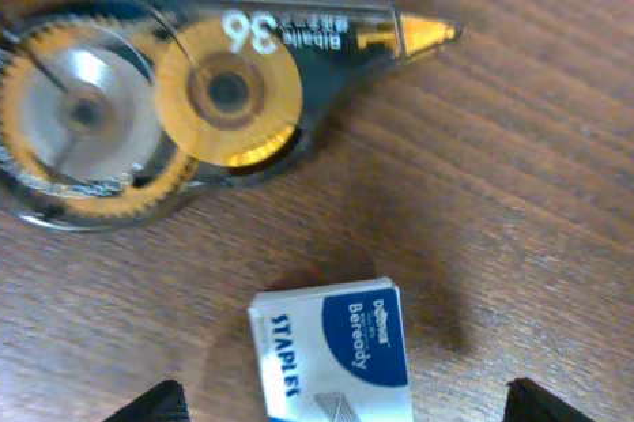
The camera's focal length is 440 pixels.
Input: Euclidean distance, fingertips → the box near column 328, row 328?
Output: 18 mm
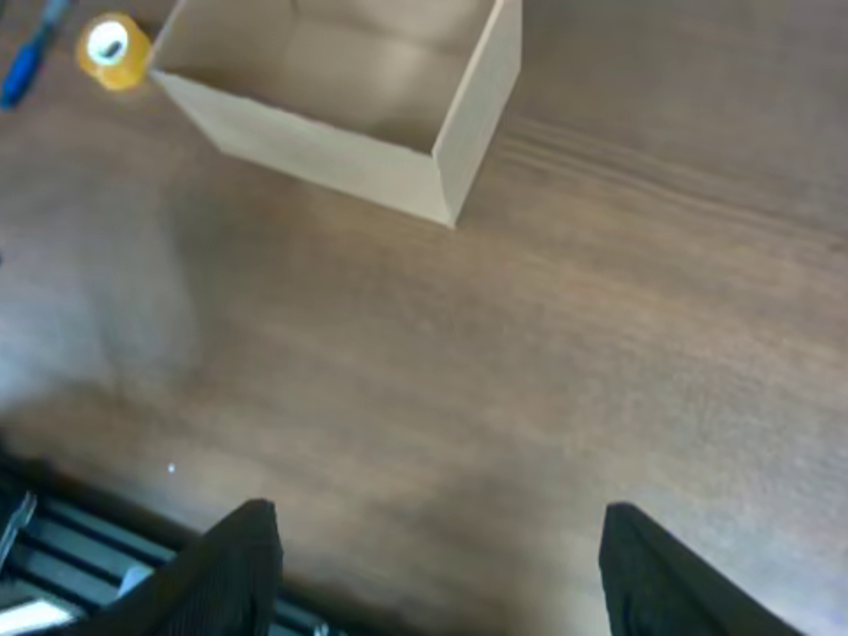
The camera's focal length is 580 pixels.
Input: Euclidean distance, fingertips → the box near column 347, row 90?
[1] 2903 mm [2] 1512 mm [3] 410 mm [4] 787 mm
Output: 3
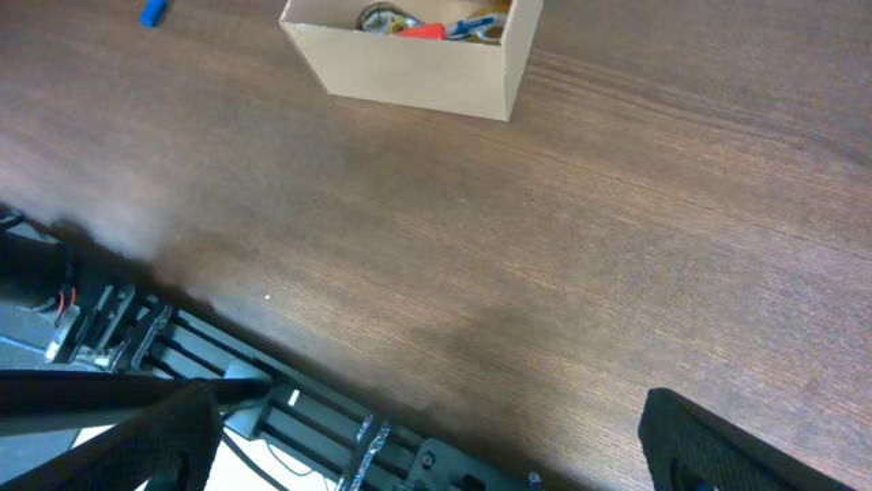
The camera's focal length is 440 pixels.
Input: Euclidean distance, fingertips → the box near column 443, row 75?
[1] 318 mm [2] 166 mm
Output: 1
